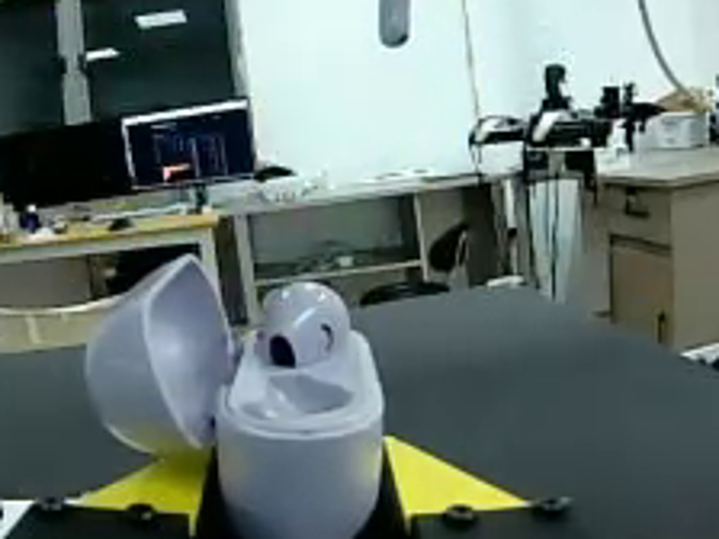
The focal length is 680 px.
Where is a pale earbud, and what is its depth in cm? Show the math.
Pixel: (306, 322)
Opposite edges: (261, 325), (348, 325)
Size in pixels = 348 − 261 = 87 px
Physical size ≈ 1.4 cm
Depth = focal length × physical size / size in pixels = 680 × 1.4 / 87 = 10.9 cm
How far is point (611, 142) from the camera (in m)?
2.121
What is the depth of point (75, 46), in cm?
303.2
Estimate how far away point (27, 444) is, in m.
0.435
